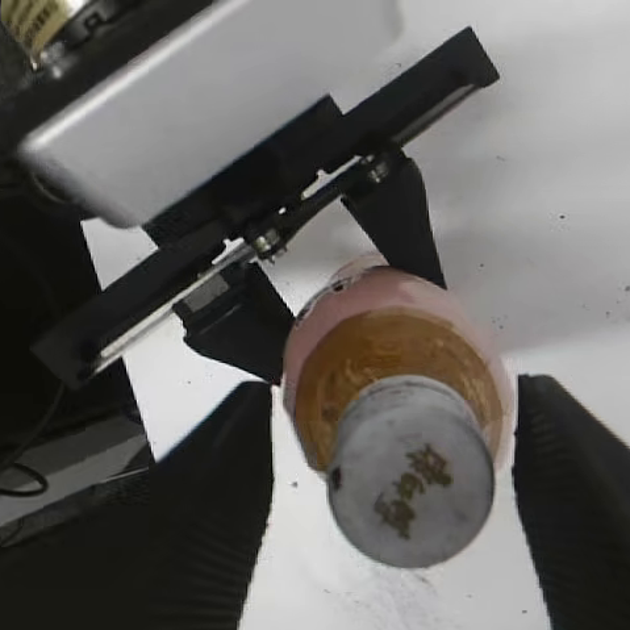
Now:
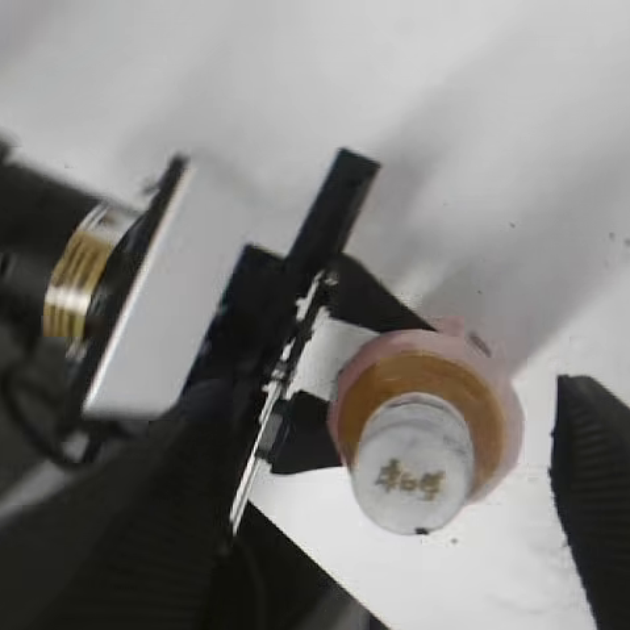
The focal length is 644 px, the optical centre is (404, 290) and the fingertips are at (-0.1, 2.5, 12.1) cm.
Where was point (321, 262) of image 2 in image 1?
[374, 146]
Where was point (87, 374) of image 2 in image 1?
[50, 104]
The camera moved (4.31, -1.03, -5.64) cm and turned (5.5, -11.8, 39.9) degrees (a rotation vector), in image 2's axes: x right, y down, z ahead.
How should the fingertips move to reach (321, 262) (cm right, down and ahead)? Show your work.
Same point in image 1: (374, 146)
Lens distortion: small
With the camera's turn undone = (374, 146) rotated by (-5.5, 11.8, -39.9) degrees = (433, 213)
Disparity in x = 433 - 321 = 112 px
Pixels from centre = 433 - 404 = 29 px
Depth = (focal length · move right - pixels from centre · move ahead) / disparity = (644 · 4.31 - 29 · (-5.64)) / 112 = (2775.64 - (-163.56)) / 112 = 2939.2 / 112 = 26.2 cm
Right of the camera = (x - centre x) · depth / focal length = (321 - 404) · 26.2 / 644 = -3.4 cm
Down from the camera = (y - centre y) · depth / focal length = (262 - 290) · 26.2 / 644 = -1.1 cm
Offset = (right, down, depth) - fingertips = (-3.4, -1.1, 26.2) - (-0.1, 2.5, 12.1) = (-3.3, -3.6, 14.1) cm
Would the fingertips close on that exact spot? no
